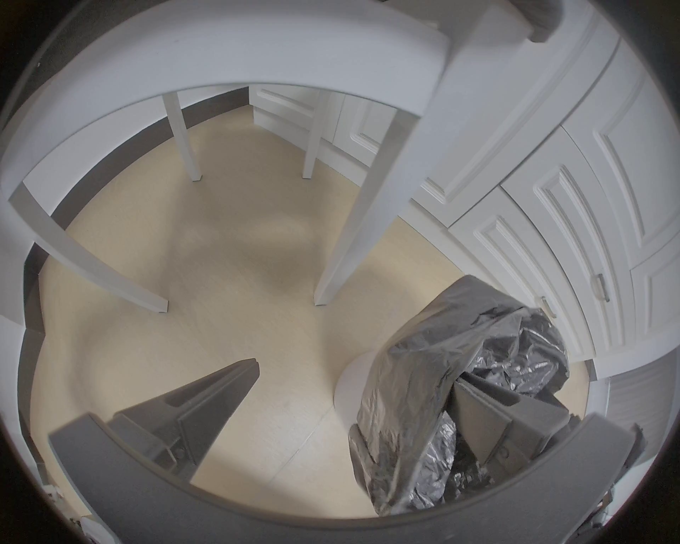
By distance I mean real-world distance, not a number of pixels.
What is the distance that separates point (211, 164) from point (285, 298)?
0.492 meters

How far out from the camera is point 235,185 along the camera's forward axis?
1.431 feet

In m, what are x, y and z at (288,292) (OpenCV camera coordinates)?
(-0.106, 0.040, 0.369)

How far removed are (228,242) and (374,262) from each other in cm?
34.9

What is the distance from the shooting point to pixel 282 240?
0.410m

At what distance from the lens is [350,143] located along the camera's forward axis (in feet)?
1.418

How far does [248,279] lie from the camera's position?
356 millimetres

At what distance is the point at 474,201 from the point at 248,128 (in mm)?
794

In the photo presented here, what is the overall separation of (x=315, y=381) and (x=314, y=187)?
49.0 centimetres

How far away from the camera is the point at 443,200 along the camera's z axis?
40.2cm

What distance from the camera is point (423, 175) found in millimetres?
93

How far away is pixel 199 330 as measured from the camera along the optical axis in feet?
0.958

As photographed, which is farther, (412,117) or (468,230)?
(468,230)

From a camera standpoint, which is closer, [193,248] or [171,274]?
[171,274]

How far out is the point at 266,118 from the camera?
0.521m

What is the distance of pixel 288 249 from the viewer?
40.5 centimetres

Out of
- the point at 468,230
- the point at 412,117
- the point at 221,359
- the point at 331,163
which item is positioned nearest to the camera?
the point at 412,117

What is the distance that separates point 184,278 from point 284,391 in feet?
1.011

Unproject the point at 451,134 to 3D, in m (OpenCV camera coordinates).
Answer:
(0.054, -0.067, 0.067)

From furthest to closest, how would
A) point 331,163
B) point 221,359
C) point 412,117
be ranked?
point 331,163 → point 221,359 → point 412,117

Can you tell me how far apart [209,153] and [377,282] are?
0.671 meters

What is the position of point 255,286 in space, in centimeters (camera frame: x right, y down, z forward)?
(-17.3, 2.8, 35.5)

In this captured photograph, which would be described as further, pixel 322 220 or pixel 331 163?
pixel 331 163
